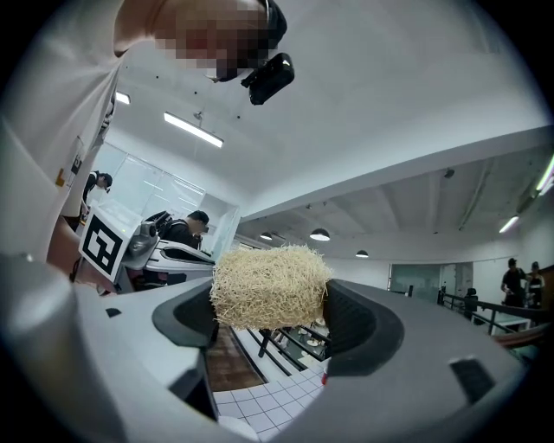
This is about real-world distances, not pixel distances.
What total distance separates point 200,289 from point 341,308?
7.8cm

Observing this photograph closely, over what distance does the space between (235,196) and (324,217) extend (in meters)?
3.25

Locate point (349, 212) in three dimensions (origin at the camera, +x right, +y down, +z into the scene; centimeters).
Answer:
(246.8, -19.2, 396.1)

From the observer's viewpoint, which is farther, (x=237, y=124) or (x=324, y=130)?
(x=237, y=124)

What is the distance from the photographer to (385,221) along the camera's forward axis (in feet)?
12.05

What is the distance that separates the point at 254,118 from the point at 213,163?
1.62 metres

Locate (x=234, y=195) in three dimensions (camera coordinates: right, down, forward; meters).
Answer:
(-1.057, -0.592, 3.374)

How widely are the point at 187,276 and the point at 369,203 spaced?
4.28 metres

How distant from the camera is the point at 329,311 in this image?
69 mm

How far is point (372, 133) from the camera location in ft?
3.40

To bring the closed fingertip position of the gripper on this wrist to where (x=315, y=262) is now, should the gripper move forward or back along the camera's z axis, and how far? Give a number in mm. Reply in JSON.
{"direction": "back", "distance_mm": 20}

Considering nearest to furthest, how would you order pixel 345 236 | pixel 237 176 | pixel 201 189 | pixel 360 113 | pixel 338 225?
1. pixel 360 113
2. pixel 201 189
3. pixel 237 176
4. pixel 338 225
5. pixel 345 236

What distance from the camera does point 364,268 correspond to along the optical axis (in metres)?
4.73

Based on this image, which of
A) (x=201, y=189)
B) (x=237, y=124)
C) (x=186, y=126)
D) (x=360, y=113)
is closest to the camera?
(x=360, y=113)

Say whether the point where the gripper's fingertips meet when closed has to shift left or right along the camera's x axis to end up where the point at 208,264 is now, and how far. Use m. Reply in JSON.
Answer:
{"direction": "left", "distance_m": 0.089}

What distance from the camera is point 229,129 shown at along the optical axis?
2529 mm

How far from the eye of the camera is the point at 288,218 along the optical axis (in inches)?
211.21

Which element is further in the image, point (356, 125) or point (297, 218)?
point (297, 218)

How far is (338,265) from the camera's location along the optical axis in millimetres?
5743

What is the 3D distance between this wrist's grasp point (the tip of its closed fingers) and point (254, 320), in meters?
0.04

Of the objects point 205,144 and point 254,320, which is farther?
point 205,144

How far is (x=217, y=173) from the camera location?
320.1 cm

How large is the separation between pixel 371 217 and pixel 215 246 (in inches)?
200.02

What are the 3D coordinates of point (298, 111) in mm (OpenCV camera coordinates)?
(428, -1900, 1928)

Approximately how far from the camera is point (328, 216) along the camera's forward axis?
15.113 feet

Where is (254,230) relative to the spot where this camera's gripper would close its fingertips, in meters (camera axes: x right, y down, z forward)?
(-0.899, 0.506, 5.777)

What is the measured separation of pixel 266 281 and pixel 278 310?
0.74 inches
